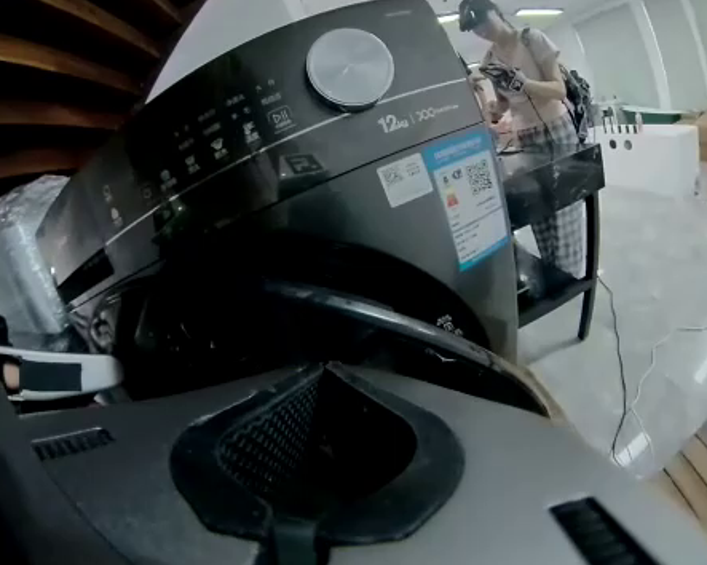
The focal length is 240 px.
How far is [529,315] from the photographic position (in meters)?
0.799

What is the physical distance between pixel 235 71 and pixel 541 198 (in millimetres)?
770

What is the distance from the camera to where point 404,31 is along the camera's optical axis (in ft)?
0.427

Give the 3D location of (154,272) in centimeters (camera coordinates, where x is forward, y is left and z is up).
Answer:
(18.6, 18.9, 0.5)

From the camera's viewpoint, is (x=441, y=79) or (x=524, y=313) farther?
(x=524, y=313)

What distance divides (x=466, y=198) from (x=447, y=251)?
4.8 centimetres

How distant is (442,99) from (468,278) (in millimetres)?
157

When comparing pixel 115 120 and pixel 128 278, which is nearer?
pixel 128 278

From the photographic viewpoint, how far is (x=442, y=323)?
0.244 metres

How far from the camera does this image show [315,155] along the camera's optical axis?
0.534 ft

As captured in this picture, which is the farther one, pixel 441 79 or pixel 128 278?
pixel 128 278

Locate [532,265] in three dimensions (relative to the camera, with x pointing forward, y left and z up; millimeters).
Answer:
(983, -812, 55)

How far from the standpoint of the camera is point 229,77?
13.0cm

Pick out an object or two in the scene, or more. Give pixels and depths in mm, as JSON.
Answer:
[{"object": "person", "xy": [521, 66], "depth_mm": 701}]

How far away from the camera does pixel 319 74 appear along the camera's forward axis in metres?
0.129

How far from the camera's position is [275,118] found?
0.149m

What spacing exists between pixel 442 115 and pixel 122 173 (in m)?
0.287

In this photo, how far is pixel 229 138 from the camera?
14.9cm
